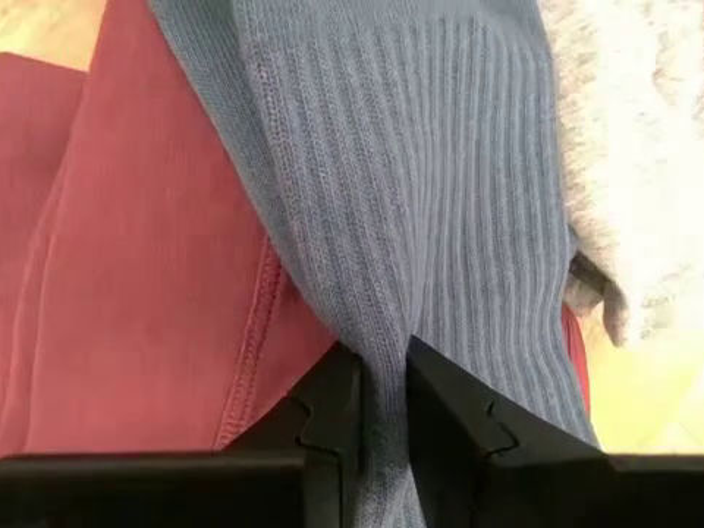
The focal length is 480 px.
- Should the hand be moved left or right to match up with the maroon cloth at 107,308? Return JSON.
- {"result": "left"}
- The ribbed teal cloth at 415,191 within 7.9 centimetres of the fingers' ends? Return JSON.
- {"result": true}
